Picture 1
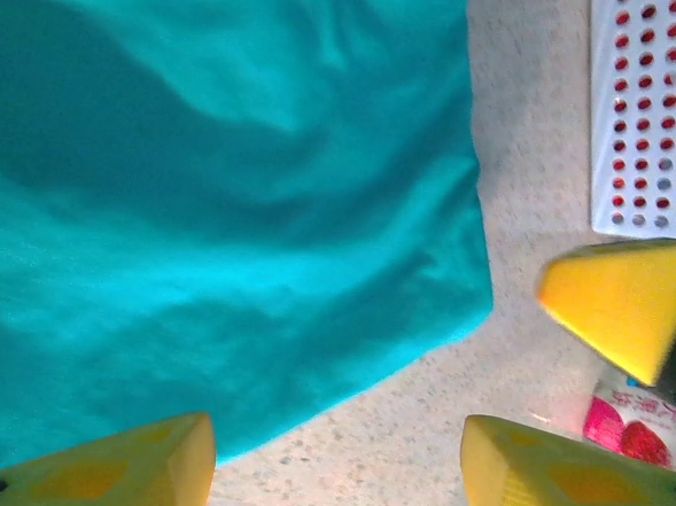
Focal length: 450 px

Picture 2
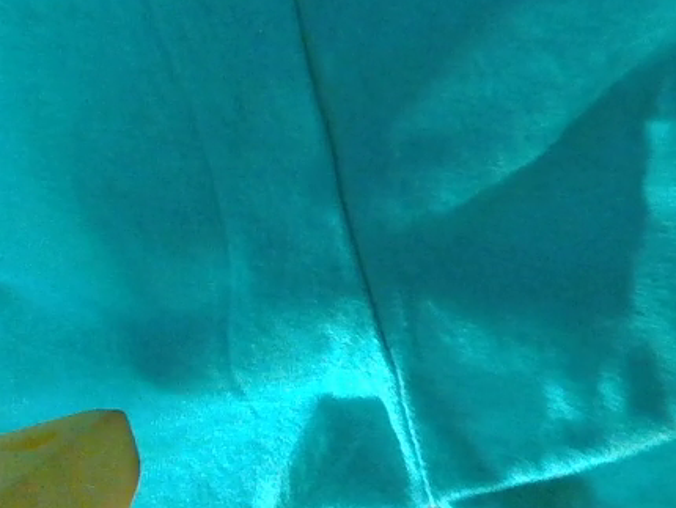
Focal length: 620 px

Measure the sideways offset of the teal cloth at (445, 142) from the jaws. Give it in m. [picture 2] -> 0.001 m to the right
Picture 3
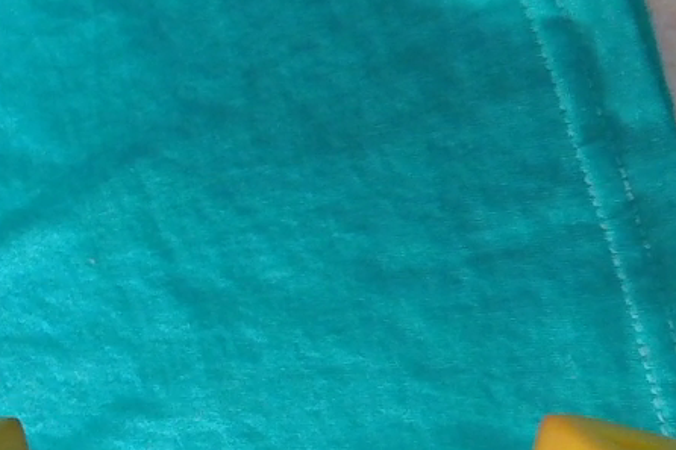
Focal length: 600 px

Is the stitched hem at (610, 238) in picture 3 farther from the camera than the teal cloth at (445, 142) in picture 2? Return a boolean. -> true
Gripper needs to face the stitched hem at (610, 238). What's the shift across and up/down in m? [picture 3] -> 0.065 m to the right and 0.019 m up
